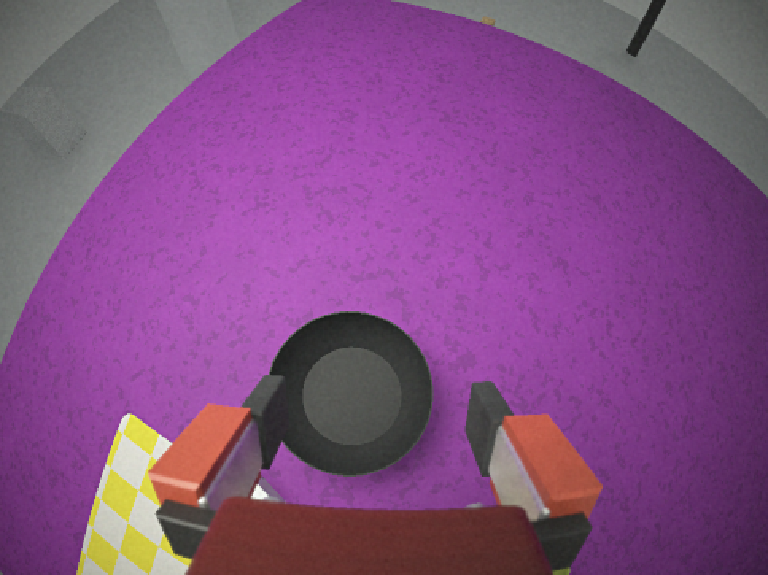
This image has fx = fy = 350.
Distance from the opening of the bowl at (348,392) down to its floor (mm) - 34 mm
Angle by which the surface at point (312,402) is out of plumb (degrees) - 89 degrees
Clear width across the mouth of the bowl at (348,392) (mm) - 118 mm
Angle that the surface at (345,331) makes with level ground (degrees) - 55 degrees
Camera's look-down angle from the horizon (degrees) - 68 degrees
